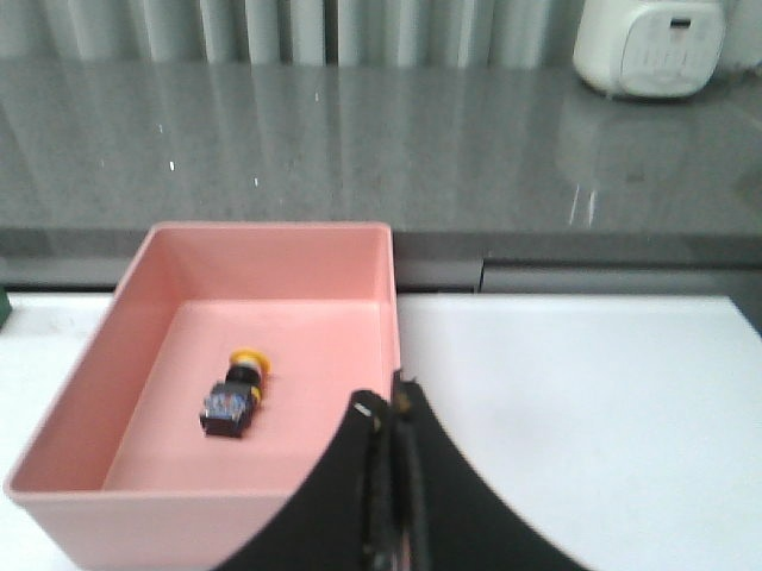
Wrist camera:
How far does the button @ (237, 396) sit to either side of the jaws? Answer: Just about 0.123 metres to the left.
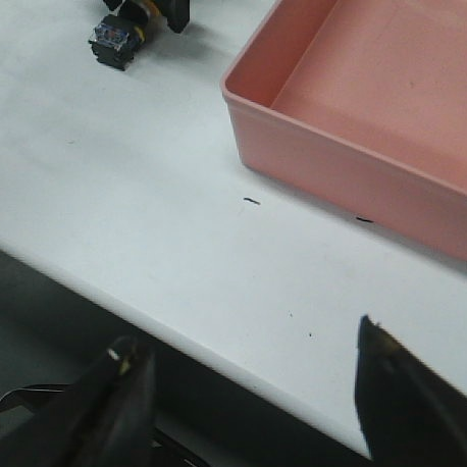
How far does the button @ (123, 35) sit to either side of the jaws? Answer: Just about 0.120 metres to the left.
